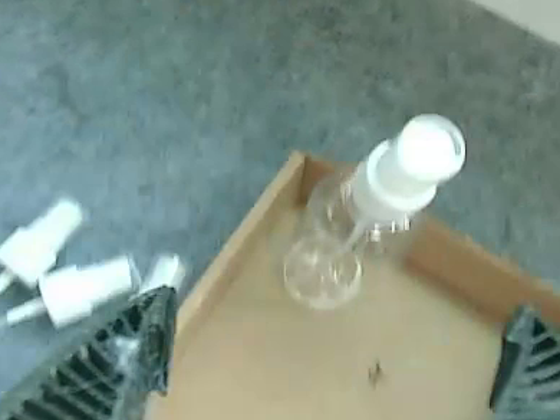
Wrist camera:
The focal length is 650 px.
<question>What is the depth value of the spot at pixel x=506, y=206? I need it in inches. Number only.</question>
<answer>13</answer>
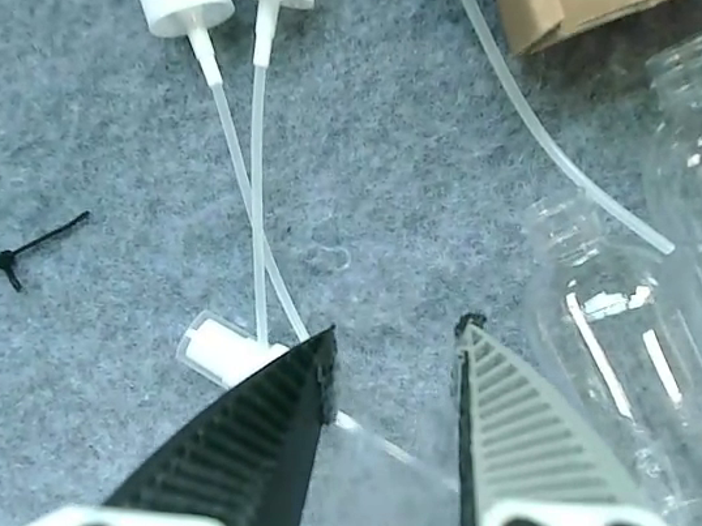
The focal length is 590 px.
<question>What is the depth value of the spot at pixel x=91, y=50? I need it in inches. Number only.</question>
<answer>7</answer>
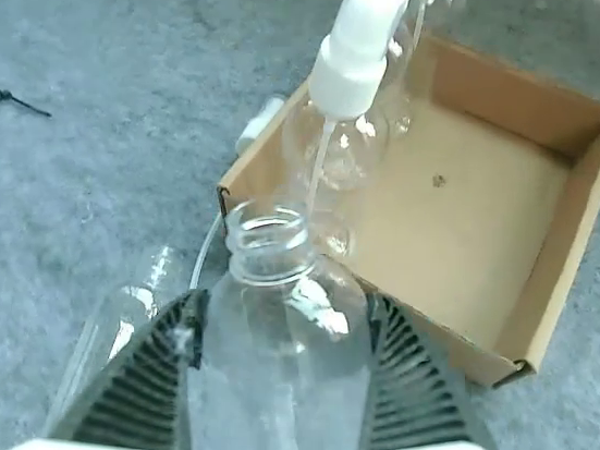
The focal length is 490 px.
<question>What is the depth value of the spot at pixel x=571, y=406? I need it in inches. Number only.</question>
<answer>9</answer>
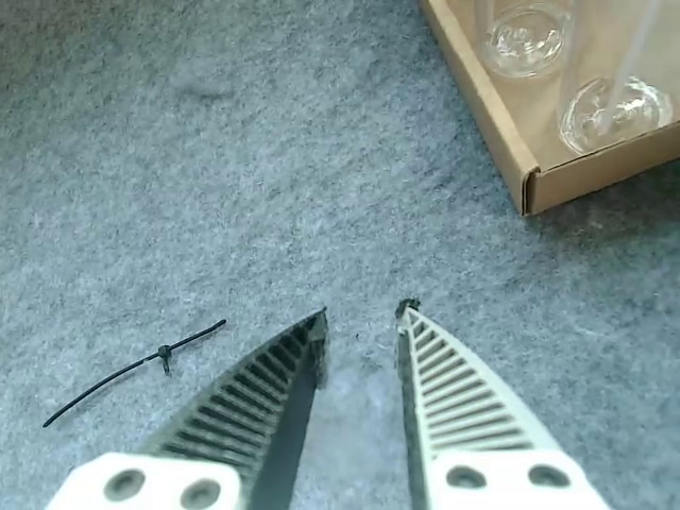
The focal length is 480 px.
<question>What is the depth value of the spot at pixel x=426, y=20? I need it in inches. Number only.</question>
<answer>9</answer>
